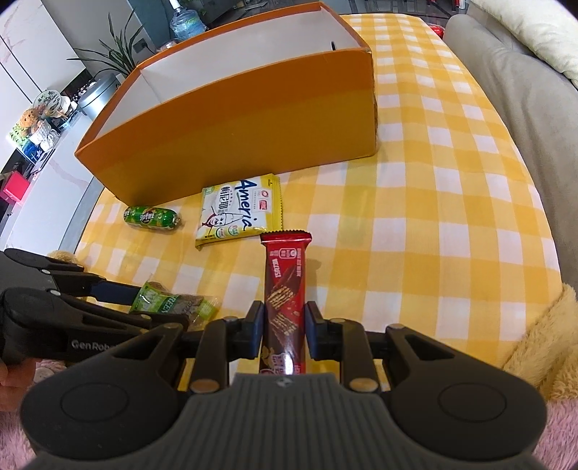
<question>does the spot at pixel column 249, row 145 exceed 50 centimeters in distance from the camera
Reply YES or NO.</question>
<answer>NO</answer>
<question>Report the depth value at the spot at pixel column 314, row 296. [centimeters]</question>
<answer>About 19.9 centimeters</answer>
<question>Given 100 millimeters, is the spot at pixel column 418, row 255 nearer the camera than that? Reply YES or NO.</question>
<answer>NO</answer>
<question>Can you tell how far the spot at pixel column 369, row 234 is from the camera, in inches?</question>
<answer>About 8.2 inches</answer>
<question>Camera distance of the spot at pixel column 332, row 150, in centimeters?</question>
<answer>About 23.9 centimeters</answer>
